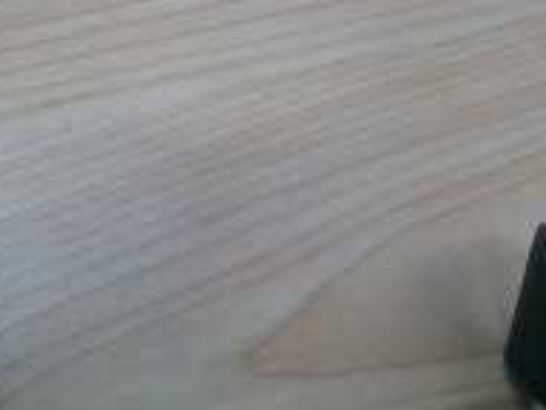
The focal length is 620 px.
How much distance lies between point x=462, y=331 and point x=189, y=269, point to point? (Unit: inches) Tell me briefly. Point x=462, y=331 and point x=189, y=269 sit about 1.8 inches from each other.
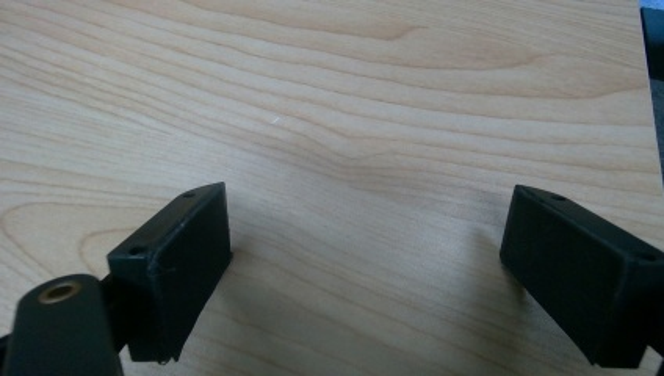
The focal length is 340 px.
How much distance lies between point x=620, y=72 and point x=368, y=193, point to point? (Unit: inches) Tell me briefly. Point x=620, y=72 and point x=368, y=193 sit about 4.6 inches from each other.
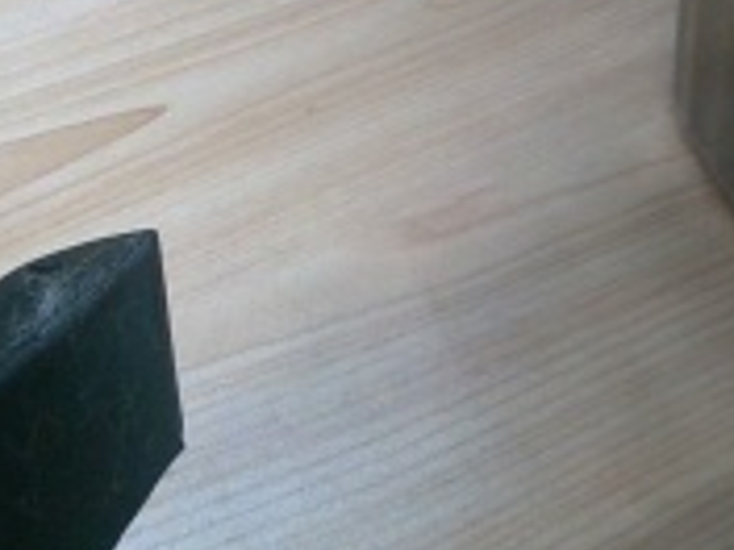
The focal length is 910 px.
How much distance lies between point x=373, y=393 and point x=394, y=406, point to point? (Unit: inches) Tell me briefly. Point x=373, y=393 and point x=394, y=406 sit about 0.2 inches from each other.
